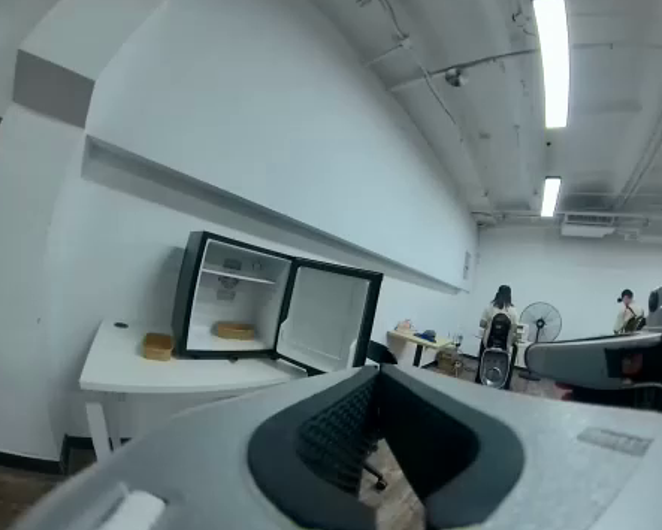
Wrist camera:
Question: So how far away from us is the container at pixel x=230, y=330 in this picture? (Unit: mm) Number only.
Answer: 1001

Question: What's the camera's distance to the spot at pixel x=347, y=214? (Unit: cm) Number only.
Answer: 164.5

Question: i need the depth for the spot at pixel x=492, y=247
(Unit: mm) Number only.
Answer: 4087

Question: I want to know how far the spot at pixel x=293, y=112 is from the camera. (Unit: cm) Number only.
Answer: 124.5

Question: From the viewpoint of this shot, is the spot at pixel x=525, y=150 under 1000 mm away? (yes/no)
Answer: no

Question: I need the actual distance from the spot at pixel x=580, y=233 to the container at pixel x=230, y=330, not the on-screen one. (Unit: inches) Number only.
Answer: 208.2

